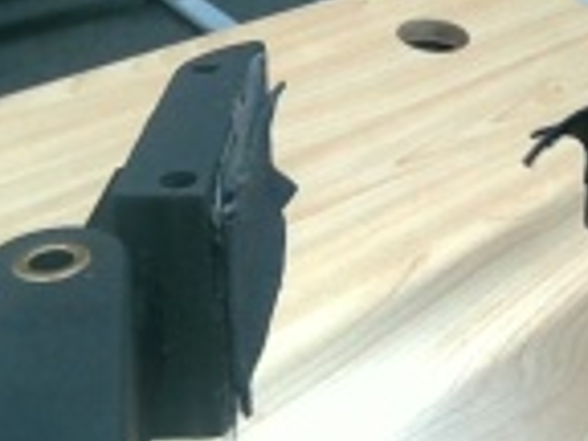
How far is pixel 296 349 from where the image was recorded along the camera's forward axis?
37.1 centimetres

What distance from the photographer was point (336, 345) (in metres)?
0.37

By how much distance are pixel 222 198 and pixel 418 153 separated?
407mm

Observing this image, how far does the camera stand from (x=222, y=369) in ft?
0.28

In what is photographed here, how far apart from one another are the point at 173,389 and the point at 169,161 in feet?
0.07

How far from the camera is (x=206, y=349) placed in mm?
85

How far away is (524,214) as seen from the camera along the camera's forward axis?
0.44 metres

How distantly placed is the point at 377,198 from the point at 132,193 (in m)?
0.38

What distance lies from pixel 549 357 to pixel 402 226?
0.10m

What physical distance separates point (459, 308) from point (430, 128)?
144 millimetres

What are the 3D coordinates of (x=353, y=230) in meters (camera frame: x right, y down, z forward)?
(0.029, 0.004, 0.430)

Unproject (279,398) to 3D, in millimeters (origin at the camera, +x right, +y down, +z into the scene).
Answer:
(-5, 68, 351)

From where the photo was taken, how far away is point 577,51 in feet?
1.90

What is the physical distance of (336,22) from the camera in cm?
60.2

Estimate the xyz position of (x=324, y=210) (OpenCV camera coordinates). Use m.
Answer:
(0.016, -0.006, 0.442)

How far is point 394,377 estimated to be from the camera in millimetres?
360

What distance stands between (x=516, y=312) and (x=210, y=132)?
0.32 meters

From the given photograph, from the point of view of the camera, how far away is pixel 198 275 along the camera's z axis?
3.23 inches
